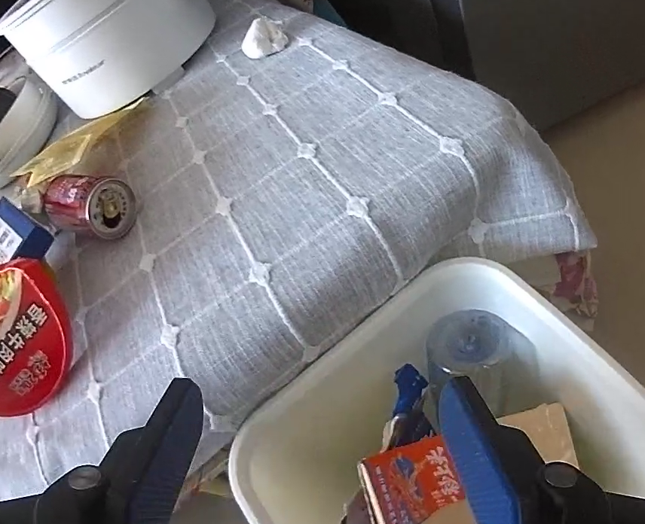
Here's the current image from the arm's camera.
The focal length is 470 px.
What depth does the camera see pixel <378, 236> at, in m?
0.266 m from the camera.
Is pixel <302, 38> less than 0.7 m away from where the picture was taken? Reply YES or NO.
YES
